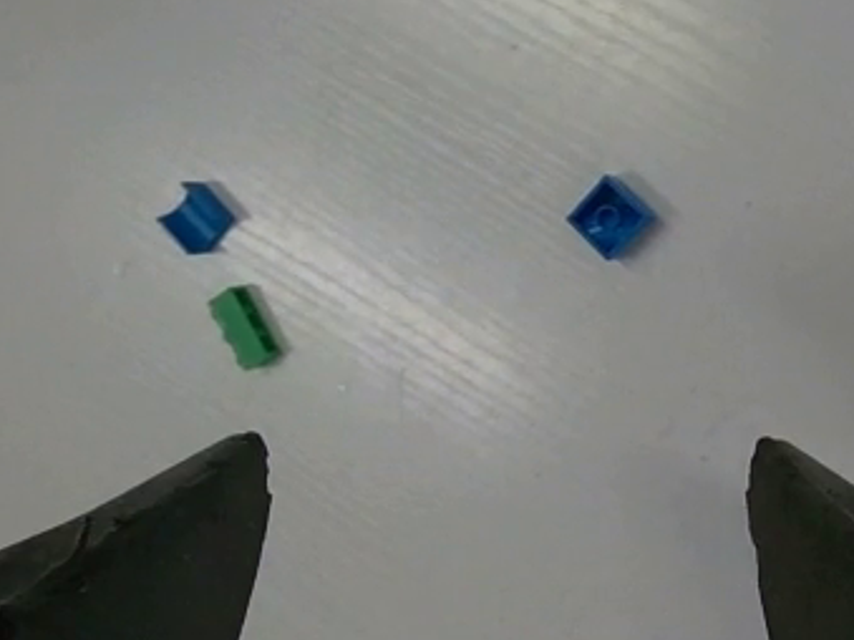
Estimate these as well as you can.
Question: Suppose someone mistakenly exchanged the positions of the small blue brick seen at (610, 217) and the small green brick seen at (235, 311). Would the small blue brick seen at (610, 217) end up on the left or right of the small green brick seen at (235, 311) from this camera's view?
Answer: left

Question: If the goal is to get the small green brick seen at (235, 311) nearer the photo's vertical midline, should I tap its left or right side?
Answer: left

